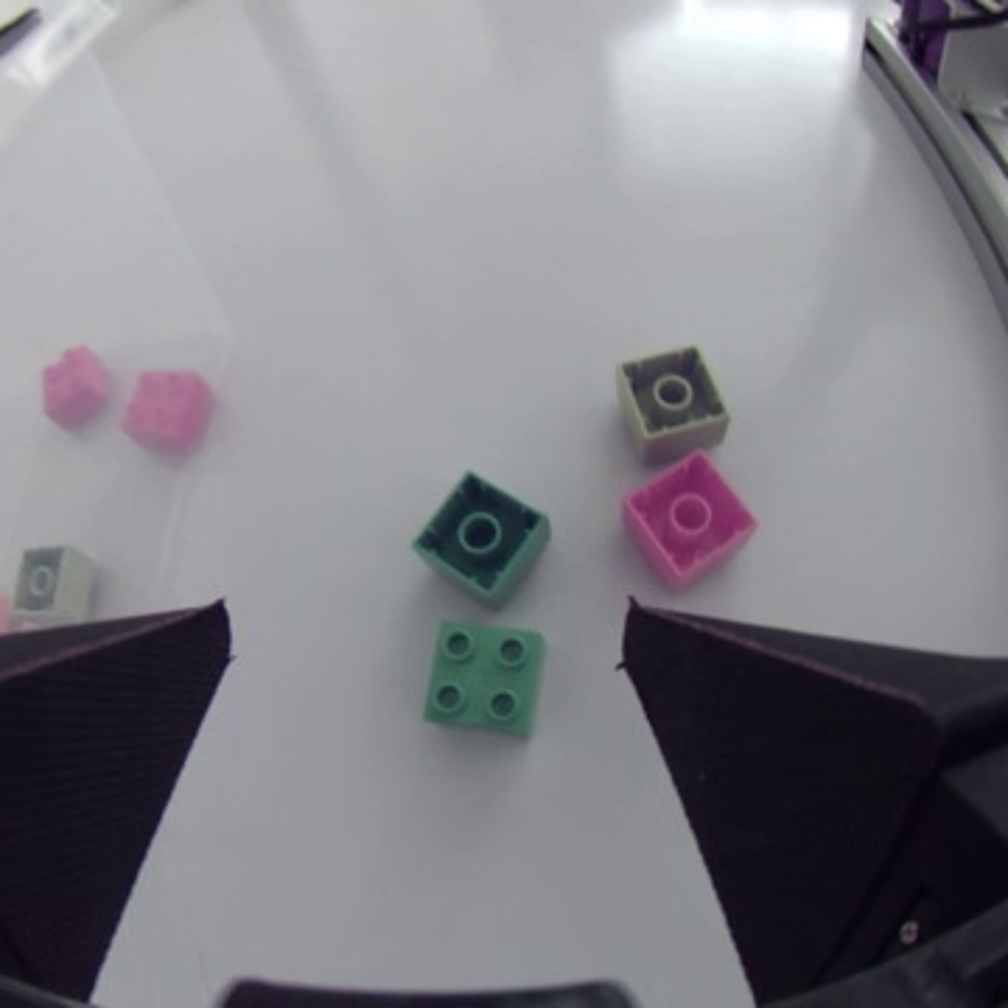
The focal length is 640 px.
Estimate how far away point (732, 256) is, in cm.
24.7
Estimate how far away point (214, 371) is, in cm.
29.0
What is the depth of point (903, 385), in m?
0.200
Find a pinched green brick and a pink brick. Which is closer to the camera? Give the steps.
Pinched green brick: at (485, 656), depth ≈ 18.0 cm
Pink brick: at (175, 401), depth ≈ 25.9 cm
Compare the depths: 18.0 < 25.9
Answer: pinched green brick
